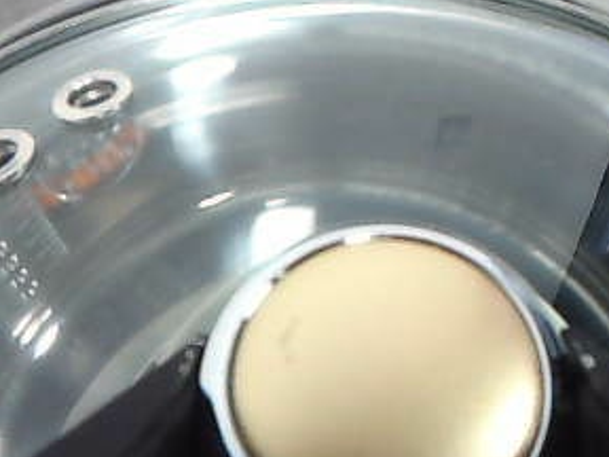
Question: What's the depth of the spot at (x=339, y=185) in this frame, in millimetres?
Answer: 198 mm

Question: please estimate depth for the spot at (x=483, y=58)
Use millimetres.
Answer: 192 mm

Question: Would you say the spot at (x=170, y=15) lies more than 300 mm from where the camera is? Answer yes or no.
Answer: no

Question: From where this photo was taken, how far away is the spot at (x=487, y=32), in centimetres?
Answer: 19.1 cm

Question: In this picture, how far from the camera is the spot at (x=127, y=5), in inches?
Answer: 7.5 in

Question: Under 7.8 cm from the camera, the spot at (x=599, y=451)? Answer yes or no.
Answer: no

